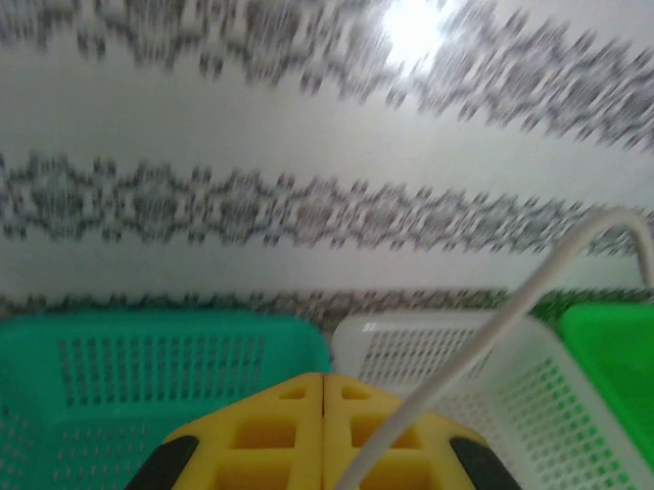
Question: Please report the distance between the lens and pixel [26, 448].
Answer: About 309 millimetres

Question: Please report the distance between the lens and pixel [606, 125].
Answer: About 326 millimetres

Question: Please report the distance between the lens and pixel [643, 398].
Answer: About 550 millimetres

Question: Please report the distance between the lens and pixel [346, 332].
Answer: About 370 millimetres

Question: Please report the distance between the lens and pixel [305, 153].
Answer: About 281 millimetres

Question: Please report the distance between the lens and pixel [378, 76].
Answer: About 252 millimetres

